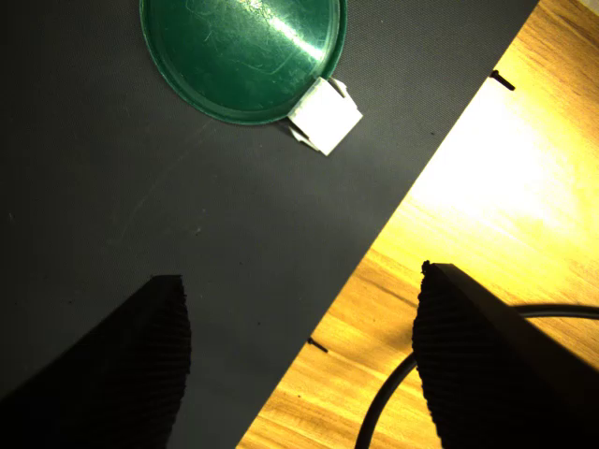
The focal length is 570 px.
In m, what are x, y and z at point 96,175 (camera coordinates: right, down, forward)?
(-0.082, -0.020, 0.231)

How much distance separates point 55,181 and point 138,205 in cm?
3.3

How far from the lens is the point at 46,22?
0.704 ft

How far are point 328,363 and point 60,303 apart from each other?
0.120m

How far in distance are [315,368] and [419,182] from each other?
0.097m

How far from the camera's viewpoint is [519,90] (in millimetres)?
239

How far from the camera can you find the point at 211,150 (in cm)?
23.4

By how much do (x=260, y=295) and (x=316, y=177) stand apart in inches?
2.29

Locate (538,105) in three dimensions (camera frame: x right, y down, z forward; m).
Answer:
(0.100, -0.051, 0.242)

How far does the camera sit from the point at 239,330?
0.255 metres

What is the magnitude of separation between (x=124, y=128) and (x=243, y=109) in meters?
0.048

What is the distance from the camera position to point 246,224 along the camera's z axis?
244mm

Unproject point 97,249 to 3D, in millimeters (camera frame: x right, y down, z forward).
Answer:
(-85, 10, 239)

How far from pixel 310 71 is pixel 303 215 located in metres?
0.060

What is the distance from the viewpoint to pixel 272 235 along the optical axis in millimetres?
246

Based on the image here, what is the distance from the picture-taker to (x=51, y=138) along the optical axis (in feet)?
0.740

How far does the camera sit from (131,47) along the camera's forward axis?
0.221m

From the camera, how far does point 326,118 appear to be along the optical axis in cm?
23.1
